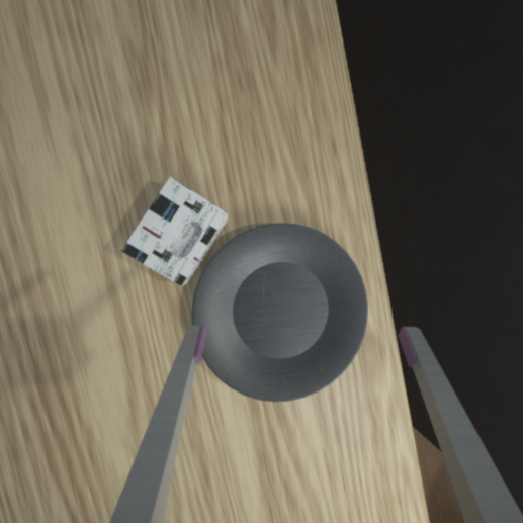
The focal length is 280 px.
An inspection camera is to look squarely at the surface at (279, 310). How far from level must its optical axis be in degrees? 90 degrees
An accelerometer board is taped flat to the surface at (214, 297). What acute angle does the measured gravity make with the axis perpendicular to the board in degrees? 23 degrees
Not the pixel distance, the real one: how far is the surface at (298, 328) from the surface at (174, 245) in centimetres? 16.7 centimetres
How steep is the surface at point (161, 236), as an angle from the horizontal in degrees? 0 degrees
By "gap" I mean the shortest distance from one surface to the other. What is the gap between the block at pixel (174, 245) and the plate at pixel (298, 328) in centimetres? 0.8 centimetres
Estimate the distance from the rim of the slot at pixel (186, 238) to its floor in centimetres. 1.2 centimetres
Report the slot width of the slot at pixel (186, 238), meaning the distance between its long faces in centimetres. 2.0 centimetres
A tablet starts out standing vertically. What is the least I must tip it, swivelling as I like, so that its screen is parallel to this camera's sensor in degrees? 83 degrees
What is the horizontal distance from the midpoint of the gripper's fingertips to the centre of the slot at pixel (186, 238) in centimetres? 8.8 centimetres
